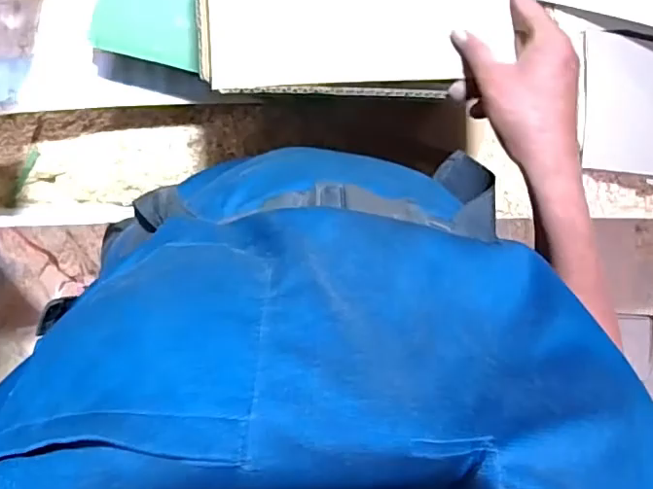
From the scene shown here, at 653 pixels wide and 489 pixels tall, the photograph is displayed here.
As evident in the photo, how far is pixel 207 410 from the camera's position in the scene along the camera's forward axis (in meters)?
0.167

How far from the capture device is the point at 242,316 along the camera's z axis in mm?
195

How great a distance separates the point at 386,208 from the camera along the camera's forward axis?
0.997 ft

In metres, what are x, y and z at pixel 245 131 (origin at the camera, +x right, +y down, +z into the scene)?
(-0.088, -0.126, 0.660)

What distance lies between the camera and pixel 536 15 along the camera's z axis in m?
0.384

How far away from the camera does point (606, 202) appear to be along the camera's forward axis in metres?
0.791

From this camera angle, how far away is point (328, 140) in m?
0.667

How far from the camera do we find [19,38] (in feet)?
1.881

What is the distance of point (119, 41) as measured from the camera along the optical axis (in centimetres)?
54.4

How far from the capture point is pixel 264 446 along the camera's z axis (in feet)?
0.535

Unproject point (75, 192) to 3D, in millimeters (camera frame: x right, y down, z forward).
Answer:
(-301, -65, 676)

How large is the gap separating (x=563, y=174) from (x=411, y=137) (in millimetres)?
301

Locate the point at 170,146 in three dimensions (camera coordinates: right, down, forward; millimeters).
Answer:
(-179, -116, 676)
